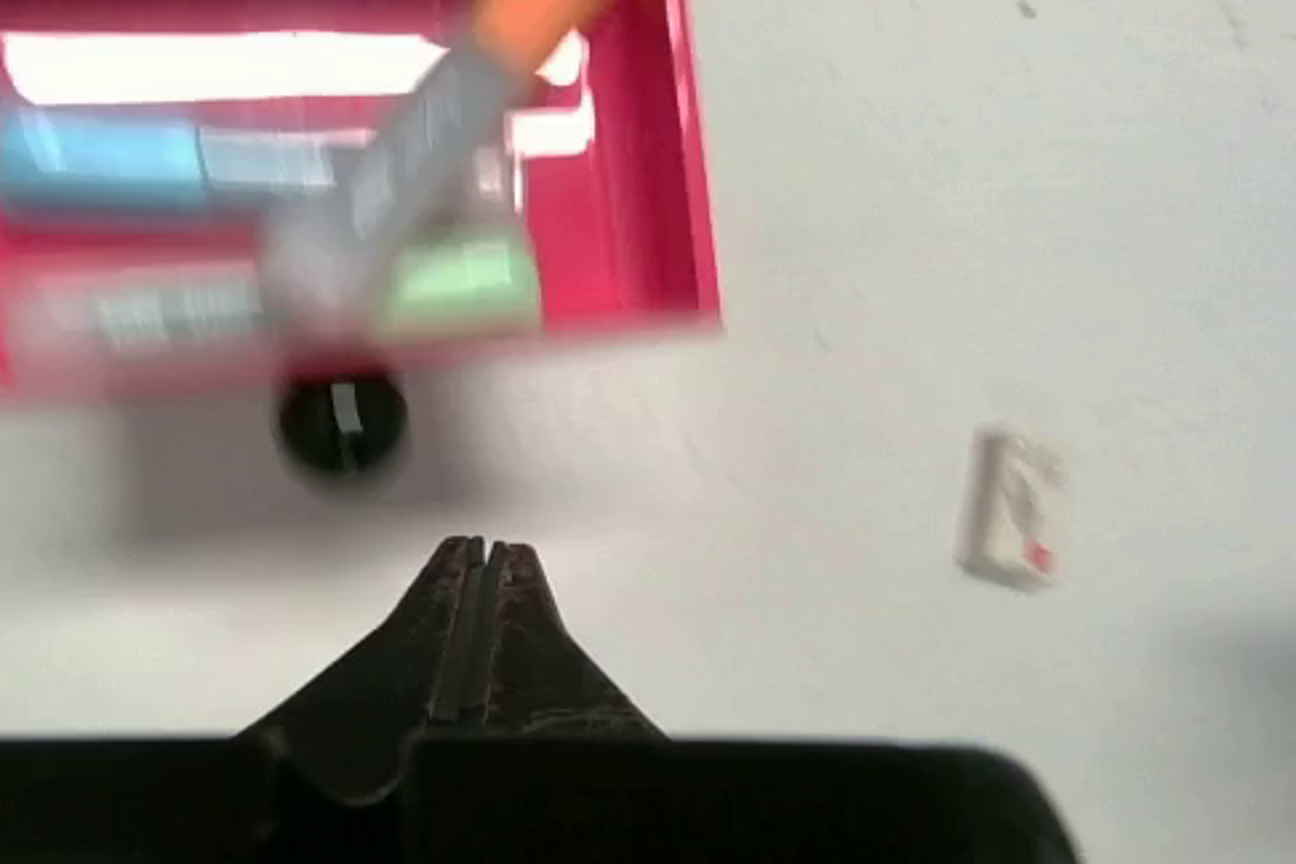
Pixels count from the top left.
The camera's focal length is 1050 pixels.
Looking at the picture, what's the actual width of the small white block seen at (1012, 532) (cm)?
3.4 centimetres
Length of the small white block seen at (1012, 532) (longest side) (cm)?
5.7 centimetres
